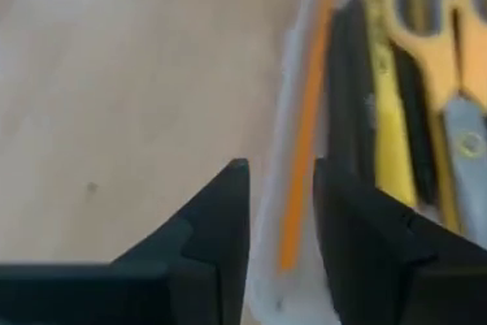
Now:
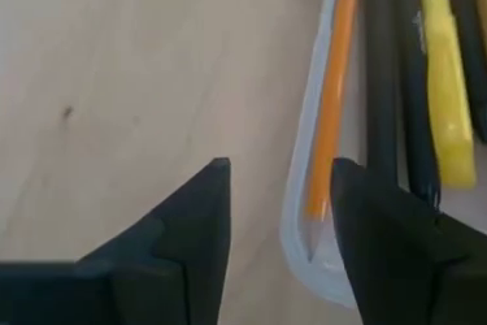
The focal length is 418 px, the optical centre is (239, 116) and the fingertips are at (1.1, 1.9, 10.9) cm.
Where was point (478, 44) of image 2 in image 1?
[422, 123]
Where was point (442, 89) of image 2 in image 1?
[388, 158]
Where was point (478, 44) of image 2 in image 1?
[422, 123]
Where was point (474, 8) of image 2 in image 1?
[419, 91]
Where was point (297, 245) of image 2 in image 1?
[265, 300]
